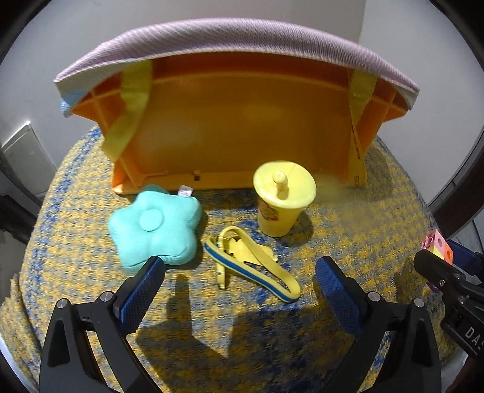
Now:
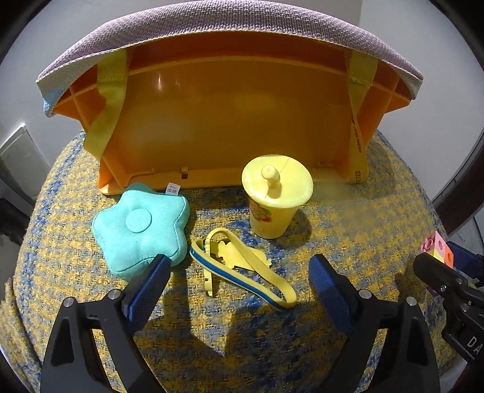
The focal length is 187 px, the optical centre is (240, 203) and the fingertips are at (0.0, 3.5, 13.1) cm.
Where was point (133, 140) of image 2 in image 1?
[149, 143]
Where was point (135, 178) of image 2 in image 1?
[149, 179]
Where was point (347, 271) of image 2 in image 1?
[346, 267]
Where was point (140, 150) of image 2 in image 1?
[155, 153]
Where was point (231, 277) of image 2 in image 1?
[243, 270]
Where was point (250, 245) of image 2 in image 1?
[258, 242]
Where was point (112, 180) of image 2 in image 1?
[125, 180]
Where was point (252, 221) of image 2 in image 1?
[260, 221]
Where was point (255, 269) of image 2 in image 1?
[263, 264]
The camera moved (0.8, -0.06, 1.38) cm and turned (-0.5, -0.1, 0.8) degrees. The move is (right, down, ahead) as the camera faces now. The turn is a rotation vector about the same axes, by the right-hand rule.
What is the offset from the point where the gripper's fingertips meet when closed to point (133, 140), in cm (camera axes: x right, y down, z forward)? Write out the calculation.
In image 1: (149, 143)
Lens distortion: too large to triangulate
Estimated depth: about 13.2 cm
Right of the camera: about -9.1 cm
Down from the camera: about -5.3 cm
From the fingertips = (right, down, depth) - fingertips = (-9.1, -5.3, 13.2) - (0.0, 3.5, 13.1) = (-9.1, -8.8, 0.1) cm
Between the fingers? no
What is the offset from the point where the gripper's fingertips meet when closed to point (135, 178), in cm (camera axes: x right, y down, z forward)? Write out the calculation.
In image 1: (149, 179)
Lens distortion: too large to triangulate
Estimated depth: about 16.1 cm
Right of the camera: about -10.3 cm
Down from the camera: about -2.4 cm
From the fingertips = (right, down, depth) - fingertips = (-10.3, -2.4, 16.1) - (0.0, 3.5, 13.1) = (-10.3, -5.9, 3.0) cm
Between the fingers? no
